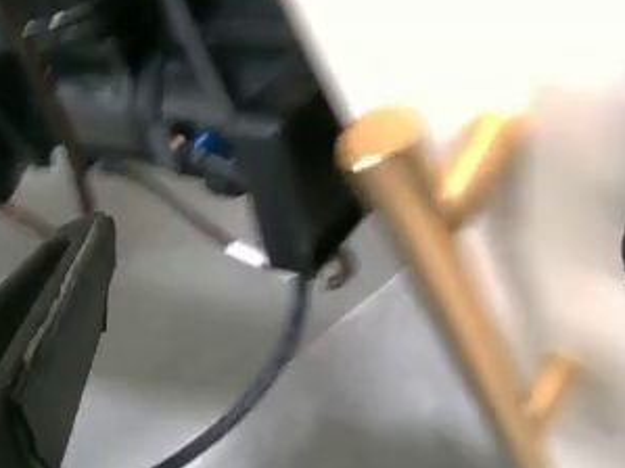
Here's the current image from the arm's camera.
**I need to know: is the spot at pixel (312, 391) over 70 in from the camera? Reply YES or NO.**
NO.

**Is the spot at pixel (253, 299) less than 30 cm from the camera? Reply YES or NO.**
NO.

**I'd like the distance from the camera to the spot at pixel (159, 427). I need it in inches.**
Approximately 35.2 in.

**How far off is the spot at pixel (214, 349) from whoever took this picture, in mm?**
Approximately 858 mm.

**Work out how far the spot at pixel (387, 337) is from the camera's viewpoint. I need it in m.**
Approximately 0.919 m.

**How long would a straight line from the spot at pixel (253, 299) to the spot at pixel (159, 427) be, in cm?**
Approximately 22.2 cm.

